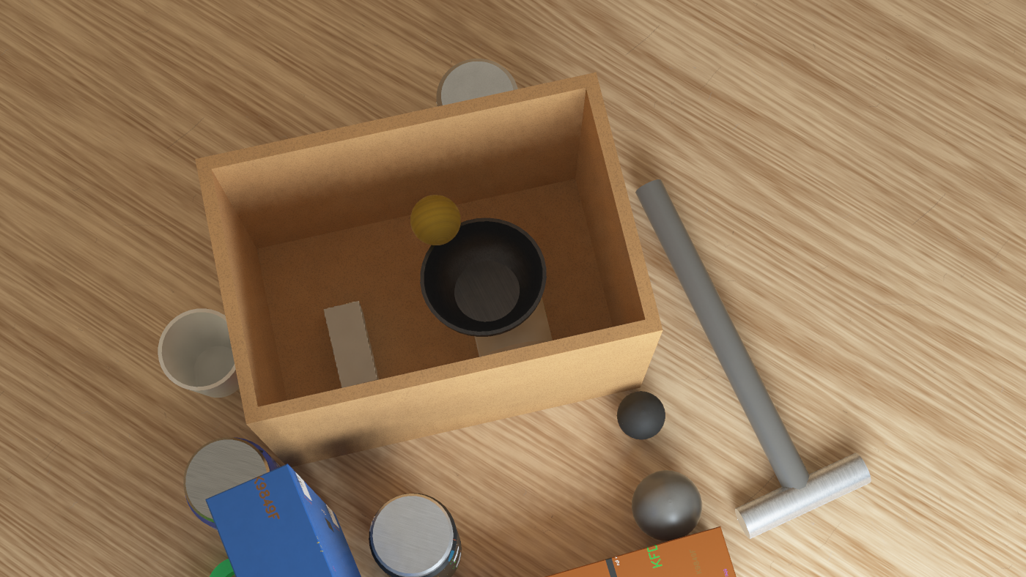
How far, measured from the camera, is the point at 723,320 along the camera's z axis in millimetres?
1372

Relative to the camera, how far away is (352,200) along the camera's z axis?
4.411ft

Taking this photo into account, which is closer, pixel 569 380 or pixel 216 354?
pixel 569 380

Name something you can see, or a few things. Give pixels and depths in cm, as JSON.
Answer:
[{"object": "cup", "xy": [199, 353], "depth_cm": 138.4}, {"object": "jar", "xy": [415, 537], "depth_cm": 122.1}]

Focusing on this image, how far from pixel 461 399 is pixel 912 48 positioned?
1.746 feet

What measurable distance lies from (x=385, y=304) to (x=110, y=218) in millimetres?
250

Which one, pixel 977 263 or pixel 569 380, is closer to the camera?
pixel 569 380

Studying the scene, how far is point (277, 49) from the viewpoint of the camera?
1.458m

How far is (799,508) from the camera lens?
1335 mm

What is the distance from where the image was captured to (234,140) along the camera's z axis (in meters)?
1.437

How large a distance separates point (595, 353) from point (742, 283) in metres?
0.255

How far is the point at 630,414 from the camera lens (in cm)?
134.0

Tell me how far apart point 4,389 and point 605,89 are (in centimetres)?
57.3

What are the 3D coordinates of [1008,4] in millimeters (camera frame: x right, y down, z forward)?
(440, -253, 1467)

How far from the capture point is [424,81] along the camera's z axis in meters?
1.450

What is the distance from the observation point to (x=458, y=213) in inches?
50.99

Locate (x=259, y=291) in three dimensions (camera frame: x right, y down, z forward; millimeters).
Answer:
(-207, 3, 1347)
